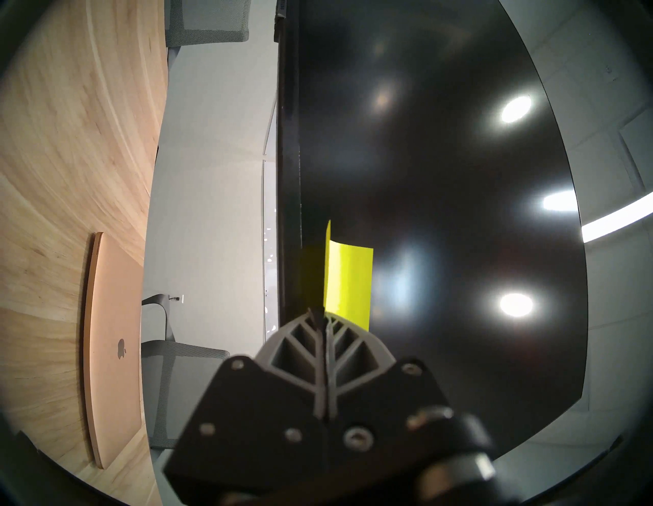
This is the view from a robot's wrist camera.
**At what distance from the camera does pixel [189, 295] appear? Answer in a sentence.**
Pixel [189, 295] sits about 2.1 metres away.

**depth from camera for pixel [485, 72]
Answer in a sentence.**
It's 0.2 metres away.

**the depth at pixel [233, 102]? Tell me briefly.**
Close to 2.2 metres.

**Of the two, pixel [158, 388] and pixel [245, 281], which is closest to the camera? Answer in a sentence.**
Pixel [158, 388] is closest.

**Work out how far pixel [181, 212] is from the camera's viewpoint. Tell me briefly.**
2.2 metres, roughly.

